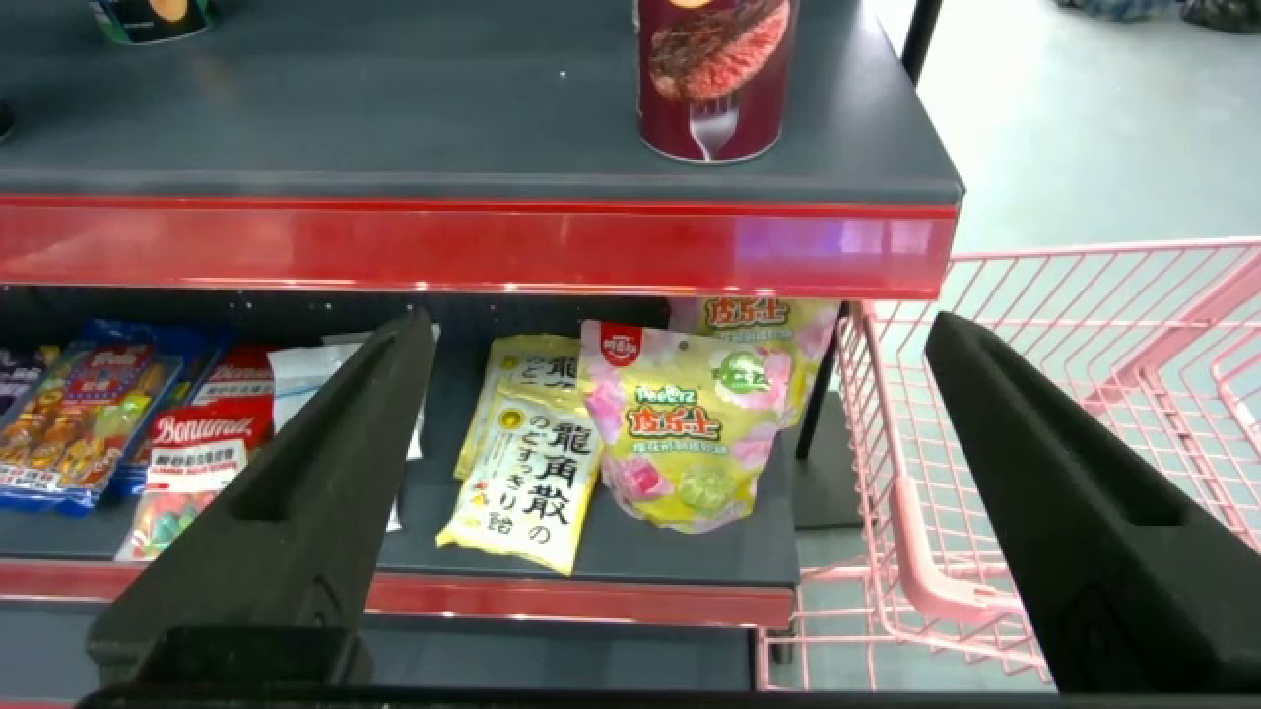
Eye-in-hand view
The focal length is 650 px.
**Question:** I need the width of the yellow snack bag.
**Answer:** Around 117 millimetres

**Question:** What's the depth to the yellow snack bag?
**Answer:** Around 632 millimetres

